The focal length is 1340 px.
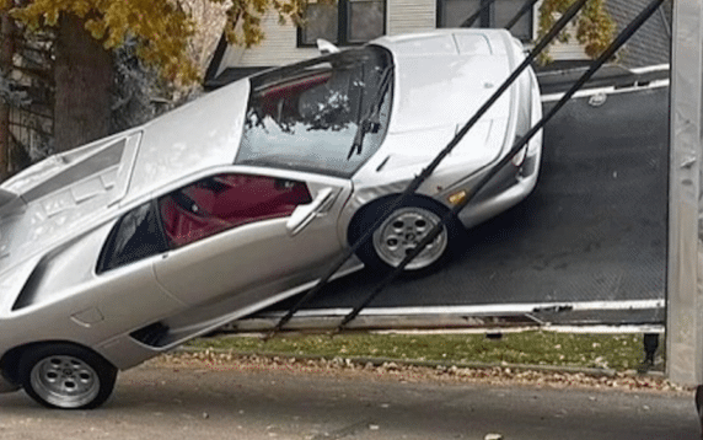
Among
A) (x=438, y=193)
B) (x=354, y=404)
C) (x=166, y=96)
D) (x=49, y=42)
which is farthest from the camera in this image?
(x=166, y=96)

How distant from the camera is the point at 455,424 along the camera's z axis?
9.64 metres

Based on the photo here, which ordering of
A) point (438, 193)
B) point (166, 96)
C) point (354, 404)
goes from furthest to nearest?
1. point (166, 96)
2. point (354, 404)
3. point (438, 193)

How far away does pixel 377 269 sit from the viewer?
29.1 feet

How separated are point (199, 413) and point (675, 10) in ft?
15.3

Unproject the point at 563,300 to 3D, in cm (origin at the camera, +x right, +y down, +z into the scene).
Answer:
(132, 50, 839)

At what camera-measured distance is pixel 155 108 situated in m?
25.8

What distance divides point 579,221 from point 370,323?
155 centimetres

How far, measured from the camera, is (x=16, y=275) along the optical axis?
30.8 ft

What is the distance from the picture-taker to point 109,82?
1539 centimetres

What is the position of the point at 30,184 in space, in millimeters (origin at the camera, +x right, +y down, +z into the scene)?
(-2488, -271, 10344)

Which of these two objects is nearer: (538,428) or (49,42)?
(538,428)

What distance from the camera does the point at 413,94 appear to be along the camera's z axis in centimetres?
928

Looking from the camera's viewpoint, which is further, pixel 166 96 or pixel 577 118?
pixel 166 96

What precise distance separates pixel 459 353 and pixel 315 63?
15.0 feet

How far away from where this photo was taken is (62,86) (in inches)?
591

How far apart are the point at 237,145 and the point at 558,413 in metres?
3.21

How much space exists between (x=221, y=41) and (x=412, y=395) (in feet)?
45.5

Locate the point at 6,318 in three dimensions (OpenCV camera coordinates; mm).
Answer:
(-2392, 686, 9253)

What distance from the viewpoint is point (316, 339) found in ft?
47.9

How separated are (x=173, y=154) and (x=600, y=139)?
9.92 ft

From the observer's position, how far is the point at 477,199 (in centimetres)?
881
